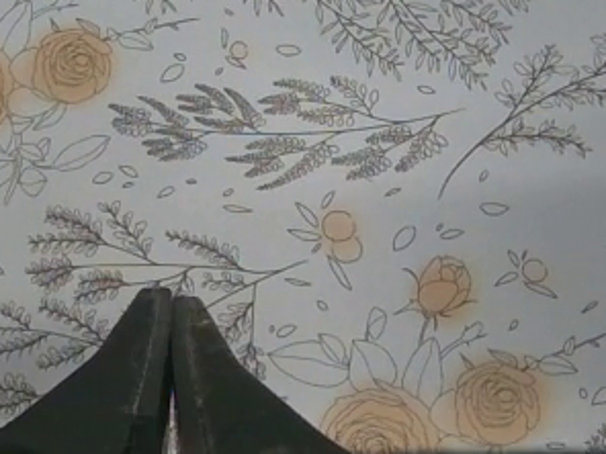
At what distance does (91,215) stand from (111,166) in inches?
0.70

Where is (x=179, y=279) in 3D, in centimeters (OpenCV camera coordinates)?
(-4.1, 1.7, 26.0)

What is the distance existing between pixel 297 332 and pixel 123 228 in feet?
0.216

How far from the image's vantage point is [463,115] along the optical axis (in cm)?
27.6

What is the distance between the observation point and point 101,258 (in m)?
0.257

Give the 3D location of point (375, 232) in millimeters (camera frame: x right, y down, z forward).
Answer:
(23, 2, 268)

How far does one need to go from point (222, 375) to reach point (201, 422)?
0.65 inches

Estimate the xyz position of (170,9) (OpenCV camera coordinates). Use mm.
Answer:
(-45, -74, 269)

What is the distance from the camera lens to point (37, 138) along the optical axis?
0.852 feet

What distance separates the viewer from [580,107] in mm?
280

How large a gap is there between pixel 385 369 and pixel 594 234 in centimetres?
8.1

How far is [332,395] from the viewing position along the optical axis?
0.261 meters

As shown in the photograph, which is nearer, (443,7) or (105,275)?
(105,275)

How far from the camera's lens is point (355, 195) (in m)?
0.269

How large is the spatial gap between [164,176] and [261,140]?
0.034 metres

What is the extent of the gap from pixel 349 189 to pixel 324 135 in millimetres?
19

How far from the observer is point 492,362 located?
26.7 centimetres

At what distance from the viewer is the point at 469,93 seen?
0.908 feet

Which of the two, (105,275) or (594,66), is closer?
(105,275)

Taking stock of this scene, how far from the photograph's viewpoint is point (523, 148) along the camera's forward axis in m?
0.276
